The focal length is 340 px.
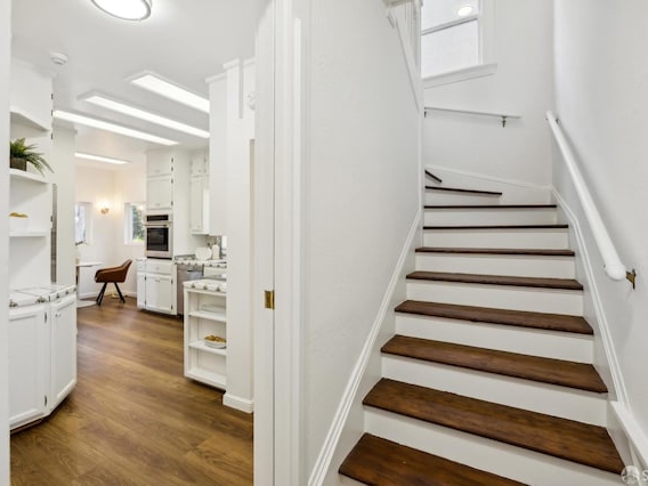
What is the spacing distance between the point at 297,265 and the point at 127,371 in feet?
9.82

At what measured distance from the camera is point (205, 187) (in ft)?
19.2

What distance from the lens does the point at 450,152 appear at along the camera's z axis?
3.70 meters

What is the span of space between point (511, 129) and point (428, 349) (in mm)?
2686

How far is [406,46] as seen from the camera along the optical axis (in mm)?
2367

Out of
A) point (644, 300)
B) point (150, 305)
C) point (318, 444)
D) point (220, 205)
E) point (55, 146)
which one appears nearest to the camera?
point (644, 300)

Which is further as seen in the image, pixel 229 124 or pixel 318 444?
pixel 229 124

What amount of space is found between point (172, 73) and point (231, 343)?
2408mm

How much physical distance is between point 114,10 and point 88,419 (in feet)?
9.00

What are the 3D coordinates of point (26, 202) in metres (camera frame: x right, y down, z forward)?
(-2.33, -0.32, 2.74)

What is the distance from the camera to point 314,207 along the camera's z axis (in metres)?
1.29

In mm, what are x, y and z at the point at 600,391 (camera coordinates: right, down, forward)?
(1108, 595, 1335)

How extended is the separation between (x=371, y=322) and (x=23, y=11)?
2.89 meters

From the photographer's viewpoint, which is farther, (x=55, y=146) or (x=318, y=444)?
(x=55, y=146)

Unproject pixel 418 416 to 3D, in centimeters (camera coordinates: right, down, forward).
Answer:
(41, 76, 148)

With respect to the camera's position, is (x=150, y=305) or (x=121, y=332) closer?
(x=121, y=332)

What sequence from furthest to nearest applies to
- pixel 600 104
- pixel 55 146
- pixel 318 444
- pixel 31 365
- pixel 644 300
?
pixel 55 146 → pixel 31 365 → pixel 600 104 → pixel 318 444 → pixel 644 300

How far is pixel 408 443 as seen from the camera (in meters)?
1.52

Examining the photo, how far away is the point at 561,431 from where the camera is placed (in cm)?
133

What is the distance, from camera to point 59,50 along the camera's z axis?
8.82 feet

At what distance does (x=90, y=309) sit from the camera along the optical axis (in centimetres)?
602

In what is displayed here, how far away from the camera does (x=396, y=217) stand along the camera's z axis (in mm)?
2203

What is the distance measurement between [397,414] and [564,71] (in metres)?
2.68
